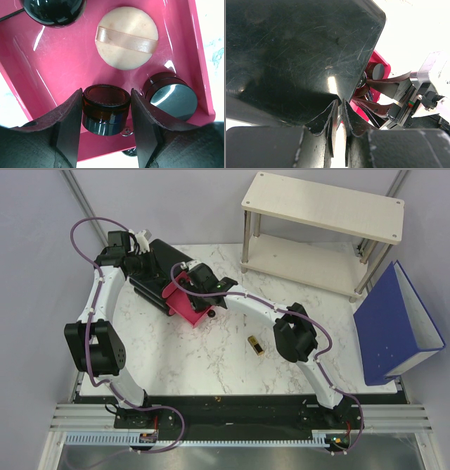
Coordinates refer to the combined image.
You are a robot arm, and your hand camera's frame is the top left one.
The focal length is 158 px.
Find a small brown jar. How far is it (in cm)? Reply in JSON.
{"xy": [105, 109], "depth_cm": 12.5}
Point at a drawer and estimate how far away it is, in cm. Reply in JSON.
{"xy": [62, 63], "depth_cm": 16.7}
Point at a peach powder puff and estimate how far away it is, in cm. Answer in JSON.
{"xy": [127, 37], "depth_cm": 14.5}
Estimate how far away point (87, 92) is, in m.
0.143
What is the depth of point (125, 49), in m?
0.148
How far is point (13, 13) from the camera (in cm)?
11.9
